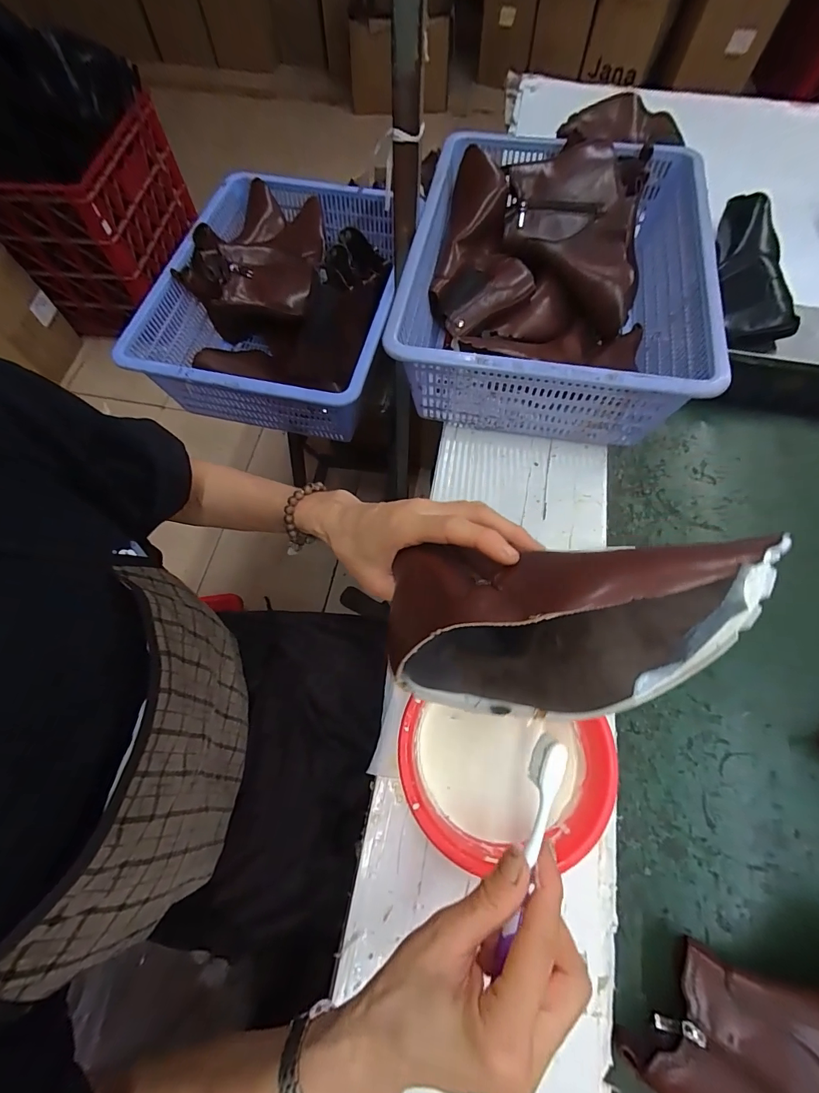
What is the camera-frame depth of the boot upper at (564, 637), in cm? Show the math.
Edges: (388, 627), (758, 617)
True size parallel to the image plane ≈ 23.0 cm
Apparent size = √((758 − 388)² + (627 − 617)²) = 370 px
Focal length ≈ 420 px
Depth = focal length × true size / apparent size = 420 × 23.0 / 370 = 26.1 cm
